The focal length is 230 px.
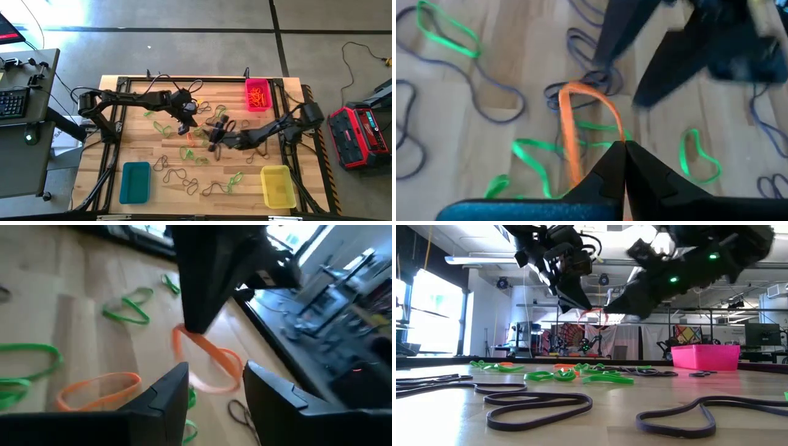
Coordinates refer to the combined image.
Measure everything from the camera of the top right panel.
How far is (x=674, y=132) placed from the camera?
269mm

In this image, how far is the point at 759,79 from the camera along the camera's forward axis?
164 millimetres

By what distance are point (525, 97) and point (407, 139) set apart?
0.100 m

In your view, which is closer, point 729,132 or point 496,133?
point 496,133

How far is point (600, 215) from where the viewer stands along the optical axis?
35 mm

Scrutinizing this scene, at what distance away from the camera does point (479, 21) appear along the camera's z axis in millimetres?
254

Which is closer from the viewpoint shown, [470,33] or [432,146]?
[432,146]

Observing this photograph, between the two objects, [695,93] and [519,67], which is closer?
[519,67]

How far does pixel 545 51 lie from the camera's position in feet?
0.859

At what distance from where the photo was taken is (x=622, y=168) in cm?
7.5

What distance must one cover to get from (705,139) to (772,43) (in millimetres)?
160

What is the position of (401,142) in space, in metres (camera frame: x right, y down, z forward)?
(-0.153, 0.026, 0.195)

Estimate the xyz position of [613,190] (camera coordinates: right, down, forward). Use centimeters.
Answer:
(0.6, 2.1, 6.1)

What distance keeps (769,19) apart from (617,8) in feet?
1.459

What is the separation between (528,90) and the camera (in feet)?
0.789

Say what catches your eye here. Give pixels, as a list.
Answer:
- orange rubber band (582, 124)

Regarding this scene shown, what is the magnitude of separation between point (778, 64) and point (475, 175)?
0.789ft

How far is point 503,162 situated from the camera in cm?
21.0
